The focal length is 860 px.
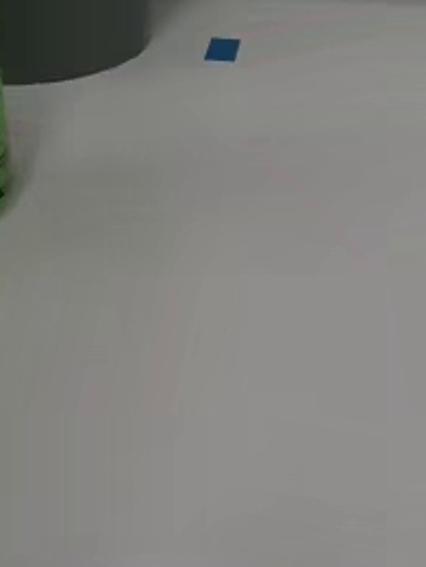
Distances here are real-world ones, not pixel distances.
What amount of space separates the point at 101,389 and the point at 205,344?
0.139ft

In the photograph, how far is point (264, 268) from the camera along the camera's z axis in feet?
1.13

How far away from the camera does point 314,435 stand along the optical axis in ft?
0.89

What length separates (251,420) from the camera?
0.28 metres

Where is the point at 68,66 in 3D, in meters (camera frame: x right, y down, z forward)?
(-0.082, -0.124, 0.484)

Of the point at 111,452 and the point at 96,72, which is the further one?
the point at 96,72

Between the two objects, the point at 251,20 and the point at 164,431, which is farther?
the point at 251,20

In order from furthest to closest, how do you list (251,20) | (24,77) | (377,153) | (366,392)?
(251,20) → (24,77) → (377,153) → (366,392)

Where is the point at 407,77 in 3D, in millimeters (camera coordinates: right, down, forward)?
(115, -123, 505)

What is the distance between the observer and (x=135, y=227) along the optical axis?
36.7 cm

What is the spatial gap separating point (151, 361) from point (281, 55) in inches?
11.44

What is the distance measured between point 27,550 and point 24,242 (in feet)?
0.50

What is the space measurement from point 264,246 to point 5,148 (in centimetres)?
11.6

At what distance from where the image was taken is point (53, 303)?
0.32m

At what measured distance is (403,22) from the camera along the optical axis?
57.7 cm

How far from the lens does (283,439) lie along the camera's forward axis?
270mm

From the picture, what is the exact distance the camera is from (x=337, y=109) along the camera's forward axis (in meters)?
0.46

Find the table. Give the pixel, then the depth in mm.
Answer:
(342, 298), 329 mm
